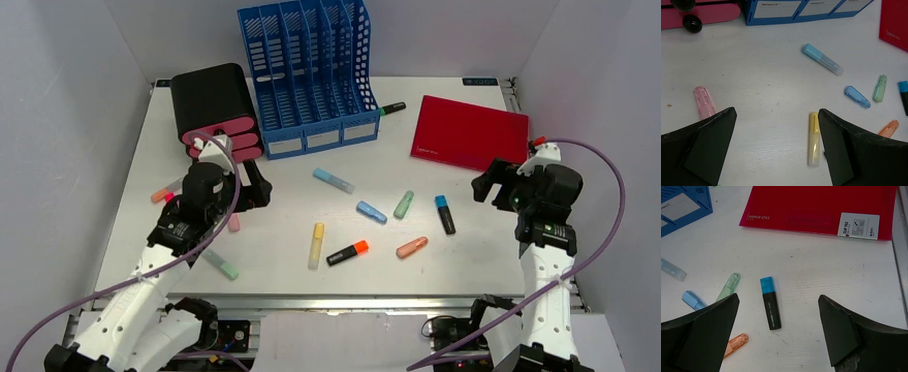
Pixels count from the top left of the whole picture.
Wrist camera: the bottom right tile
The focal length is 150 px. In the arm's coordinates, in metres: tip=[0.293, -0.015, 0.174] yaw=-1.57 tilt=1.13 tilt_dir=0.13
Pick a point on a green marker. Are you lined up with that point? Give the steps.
Green marker: pixel (728, 286)
Where the gripper would land if lowered vertically: (801, 307)
Gap right in the picture ~ -0.159 m
Gap up in the picture ~ 0.046 m
Picture right, in the arm's axes = (cos(yaw), sin(yaw)) = (cos(-1.57), sin(-1.57)) = (0.001, -1.000)
Picture up, in the arm's axes = (-sin(yaw), cos(yaw)) = (1.000, 0.001)
Move = gap right * picture right + gap up * picture up = -0.159 * (0.001, -1.000) + 0.046 * (1.000, 0.001) = (0.046, 0.159) m
Goal = tip + move = (0.293, -0.015) + (0.046, 0.159) = (0.339, 0.144) m
Distance to move = sqrt(0.046**2 + 0.159**2) = 0.166 m
Lined up (within 0.02 m)? 0.166 >= 0.02, so no
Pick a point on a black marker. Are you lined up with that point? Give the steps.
Black marker: pixel (770, 308)
Where the gripper would land if lowered vertically: (801, 307)
Gap right in the picture ~ -0.058 m
Gap up in the picture ~ -0.002 m
Picture right, in the arm's axes = (cos(yaw), sin(yaw)) = (cos(-1.57), sin(-1.57)) = (0.001, -1.000)
Picture up, in the arm's axes = (-sin(yaw), cos(yaw)) = (1.000, 0.001)
Move = gap right * picture right + gap up * picture up = -0.058 * (0.001, -1.000) + (-0.002) * (1.000, 0.001) = (-0.002, 0.058) m
Goal = tip + move = (0.293, -0.015) + (-0.002, 0.058) = (0.291, 0.043) m
Distance to move = sqrt((-0.002)**2 + 0.058**2) = 0.058 m
Lined up (within 0.02 m)? 0.058 >= 0.02, so no
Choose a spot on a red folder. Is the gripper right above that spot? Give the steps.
Red folder: pixel (815, 205)
Where the gripper would land if lowered vertically: (801, 307)
Gap right in the picture ~ 0.036 m
Gap up in the picture ~ 0.213 m
Picture right, in the arm's axes = (cos(yaw), sin(yaw)) = (cos(-1.57), sin(-1.57)) = (0.001, -1.000)
Picture up, in the arm's axes = (-sin(yaw), cos(yaw)) = (1.000, 0.001)
Move = gap right * picture right + gap up * picture up = 0.036 * (0.001, -1.000) + 0.213 * (1.000, 0.001) = (0.213, -0.036) m
Goal = tip + move = (0.293, -0.015) + (0.213, -0.036) = (0.506, -0.051) m
Distance to move = sqrt(0.213**2 + (-0.036)**2) = 0.216 m
Lined up (within 0.02 m)? 0.216 >= 0.02, so no
